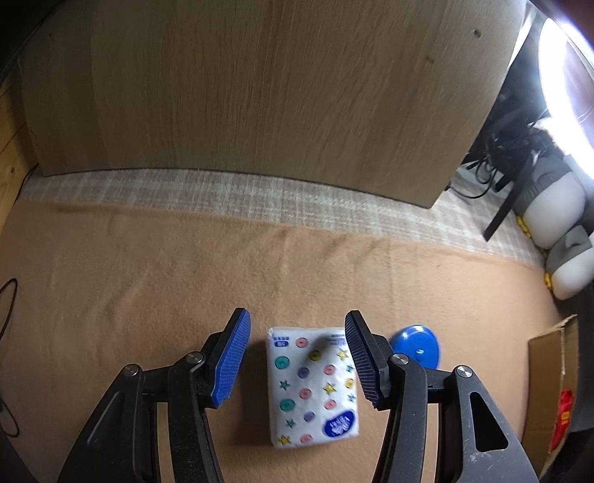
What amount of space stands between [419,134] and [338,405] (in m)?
0.221

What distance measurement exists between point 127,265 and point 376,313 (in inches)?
8.03

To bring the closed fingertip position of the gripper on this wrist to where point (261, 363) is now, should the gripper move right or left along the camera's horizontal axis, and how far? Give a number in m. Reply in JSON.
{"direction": "left", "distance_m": 0.024}

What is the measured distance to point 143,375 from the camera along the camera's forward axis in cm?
6.2

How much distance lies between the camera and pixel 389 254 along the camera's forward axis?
19.4 cm

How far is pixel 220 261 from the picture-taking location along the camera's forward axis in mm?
164

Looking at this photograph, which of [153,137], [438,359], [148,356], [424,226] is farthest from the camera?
[424,226]

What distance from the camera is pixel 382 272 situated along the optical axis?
0.185 metres

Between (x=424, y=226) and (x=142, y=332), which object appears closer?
(x=142, y=332)

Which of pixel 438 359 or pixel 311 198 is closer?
pixel 438 359

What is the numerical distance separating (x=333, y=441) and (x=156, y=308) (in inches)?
6.25

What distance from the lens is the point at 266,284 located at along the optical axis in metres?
0.163

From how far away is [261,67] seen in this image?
128 millimetres

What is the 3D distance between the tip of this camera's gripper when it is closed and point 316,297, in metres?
0.038

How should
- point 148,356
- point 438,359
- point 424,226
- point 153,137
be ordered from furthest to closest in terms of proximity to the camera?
point 424,226
point 153,137
point 438,359
point 148,356

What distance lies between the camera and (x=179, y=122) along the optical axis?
0.159 meters

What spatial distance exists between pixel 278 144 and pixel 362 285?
139mm

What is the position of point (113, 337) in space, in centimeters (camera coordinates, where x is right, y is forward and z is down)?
(-13.8, 12.0, 6.5)

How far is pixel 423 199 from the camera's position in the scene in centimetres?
22.7

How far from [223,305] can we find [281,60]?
0.605 feet

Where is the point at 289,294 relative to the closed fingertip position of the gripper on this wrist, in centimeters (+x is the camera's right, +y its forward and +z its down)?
(-0.6, 3.2, -0.3)

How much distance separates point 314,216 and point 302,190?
31mm

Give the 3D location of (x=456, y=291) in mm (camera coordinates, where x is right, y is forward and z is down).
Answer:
(164, 191, 41)

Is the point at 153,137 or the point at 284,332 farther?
the point at 153,137

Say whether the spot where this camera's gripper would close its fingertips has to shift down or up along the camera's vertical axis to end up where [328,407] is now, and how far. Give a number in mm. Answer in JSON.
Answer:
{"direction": "down", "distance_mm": 54}

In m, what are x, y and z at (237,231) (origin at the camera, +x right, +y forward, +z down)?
(-0.048, 0.178, -0.016)

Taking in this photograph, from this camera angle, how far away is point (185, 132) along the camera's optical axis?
168mm
